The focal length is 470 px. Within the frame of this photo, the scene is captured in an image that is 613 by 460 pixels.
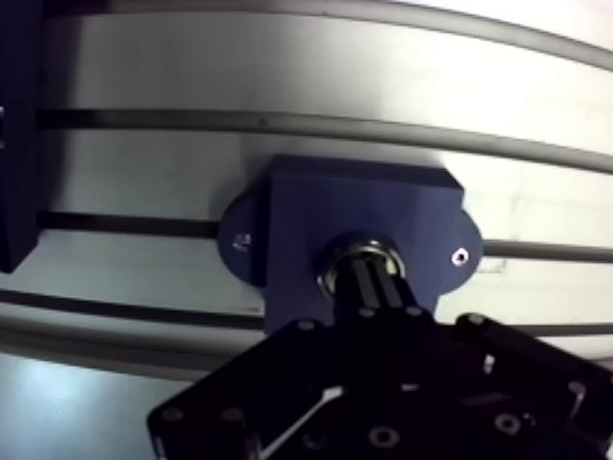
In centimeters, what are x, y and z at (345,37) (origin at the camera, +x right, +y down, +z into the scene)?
(1.6, -7.5, 17.3)

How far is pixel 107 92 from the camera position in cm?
17.8

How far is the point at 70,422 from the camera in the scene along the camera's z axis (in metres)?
0.249

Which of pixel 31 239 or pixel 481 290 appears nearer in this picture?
pixel 31 239

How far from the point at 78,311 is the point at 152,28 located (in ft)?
0.495

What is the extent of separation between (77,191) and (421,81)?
0.158 metres

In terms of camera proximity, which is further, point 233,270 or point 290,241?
point 233,270

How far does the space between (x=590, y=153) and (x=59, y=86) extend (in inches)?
9.85

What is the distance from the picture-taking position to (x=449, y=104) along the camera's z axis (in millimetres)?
184

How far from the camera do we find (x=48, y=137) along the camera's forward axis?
7.31 inches

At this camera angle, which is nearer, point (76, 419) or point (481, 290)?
point (481, 290)

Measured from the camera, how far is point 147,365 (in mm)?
233

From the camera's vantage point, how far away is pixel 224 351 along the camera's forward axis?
23.9 centimetres

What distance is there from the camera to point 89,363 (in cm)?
22.9

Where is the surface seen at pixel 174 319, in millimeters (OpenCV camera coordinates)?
(-68, 46, 232)

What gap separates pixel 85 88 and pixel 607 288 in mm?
287

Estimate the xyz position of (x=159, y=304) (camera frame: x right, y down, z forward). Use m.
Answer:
(-0.073, 0.037, 0.223)

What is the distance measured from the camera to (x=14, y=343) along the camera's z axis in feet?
0.750

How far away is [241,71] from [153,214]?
2.95 inches

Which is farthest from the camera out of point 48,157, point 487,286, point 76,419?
point 76,419

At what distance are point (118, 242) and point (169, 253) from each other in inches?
1.01

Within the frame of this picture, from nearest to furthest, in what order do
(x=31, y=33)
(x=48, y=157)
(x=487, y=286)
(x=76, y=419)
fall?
(x=31, y=33), (x=48, y=157), (x=487, y=286), (x=76, y=419)

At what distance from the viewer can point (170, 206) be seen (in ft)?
0.660
